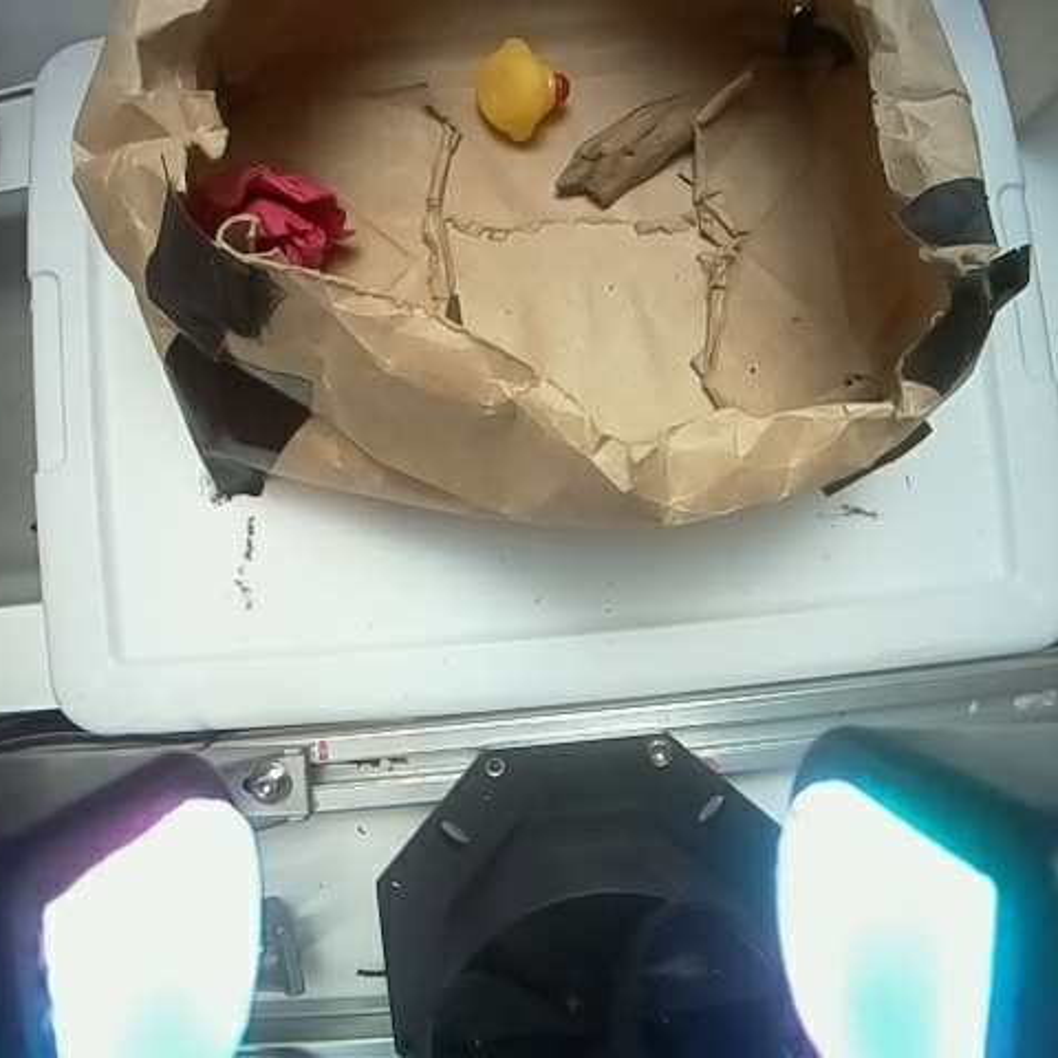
To grasp the duck, what opening width is needed? -> 34 millimeters.
What is the depth value of the duck? -> 271 millimeters.
